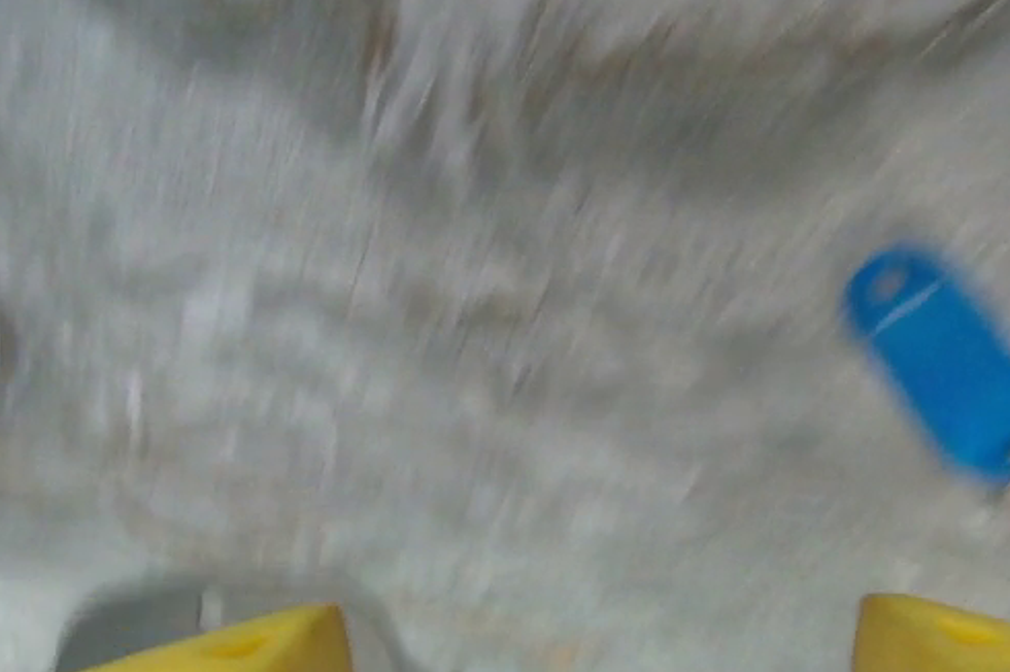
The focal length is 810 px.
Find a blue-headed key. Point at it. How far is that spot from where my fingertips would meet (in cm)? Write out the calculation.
Where the fingertips would meet: at (603, 639), depth ≈ 9.3 cm
Blue-headed key: at (984, 405), depth ≈ 15.3 cm
Forward = object depth - fingertip depth = 15.3 - 9.3 = 6.0 cm
Right of the fingertips ≈ 7.3 cm
Down from the fingertips ≈ -2.2 cm
Straight-line distance = √(forward² + right² + down²) = √(6.0² + 7.3² + (-2.2)²) = 9.7 cm
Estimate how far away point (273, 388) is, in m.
0.207
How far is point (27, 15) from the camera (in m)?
0.247
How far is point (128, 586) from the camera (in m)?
0.218
